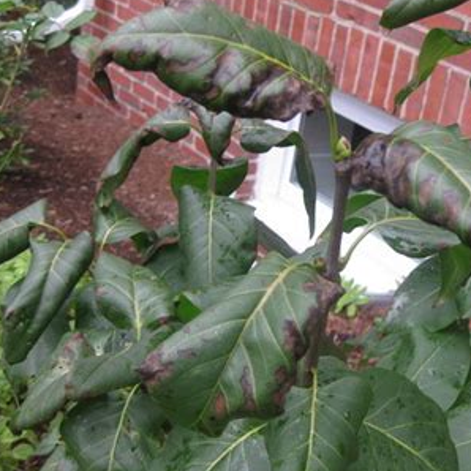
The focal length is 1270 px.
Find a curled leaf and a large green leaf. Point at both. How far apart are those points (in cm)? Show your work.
Curled leaf: at (460, 199), depth ≈ 58.9 cm
Large green leaf: at (220, 60), depth ≈ 62.0 cm
Offset across the image ≈ 13.2 cm
Depth offset = 62.0 − 58.9 = 3.1 cm
Straight-line distance = √(offset across the image² + depth offset²) = √(13.2² + 3.1²) = 13.6 cm
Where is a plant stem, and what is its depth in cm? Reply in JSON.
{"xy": [331, 263], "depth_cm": 69.4}
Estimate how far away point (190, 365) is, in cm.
60.8
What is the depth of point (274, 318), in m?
0.617
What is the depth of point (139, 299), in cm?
78.2
